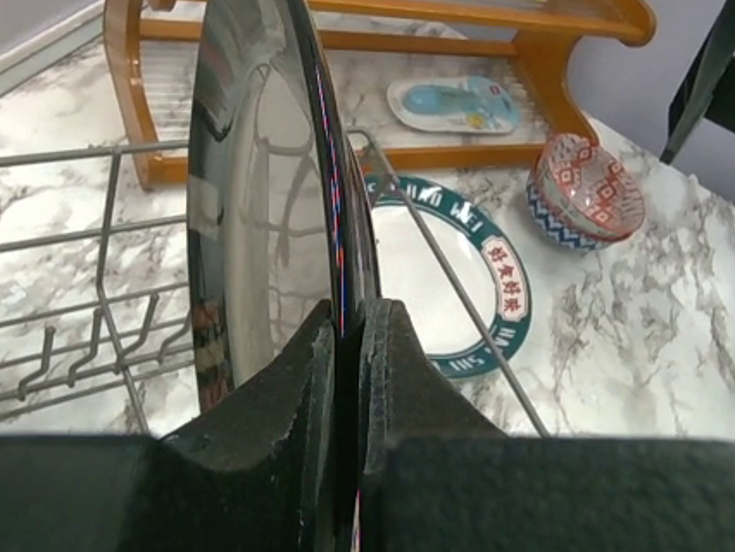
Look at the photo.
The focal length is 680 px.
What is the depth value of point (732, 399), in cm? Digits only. 63.8
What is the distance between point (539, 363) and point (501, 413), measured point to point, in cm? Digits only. 6.8
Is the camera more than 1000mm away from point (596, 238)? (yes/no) No.
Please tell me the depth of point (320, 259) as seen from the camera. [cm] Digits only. 18.2
